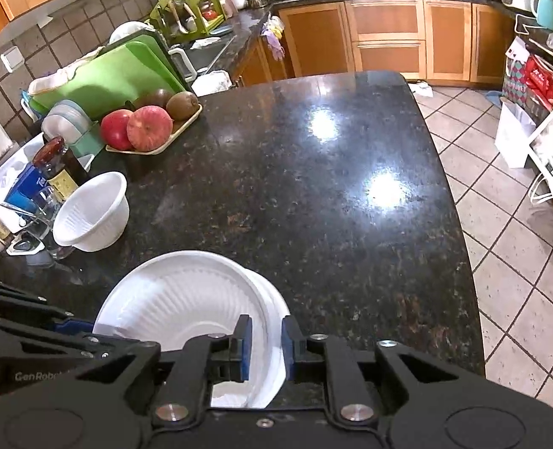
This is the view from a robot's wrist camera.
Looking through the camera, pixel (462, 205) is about 1.451 m away.
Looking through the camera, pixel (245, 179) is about 0.406 m away.
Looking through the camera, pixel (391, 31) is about 1.945 m away.
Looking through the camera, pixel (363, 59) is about 2.183 m away.
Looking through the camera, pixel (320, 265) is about 0.296 m away.
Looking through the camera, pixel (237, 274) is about 0.174 m away.
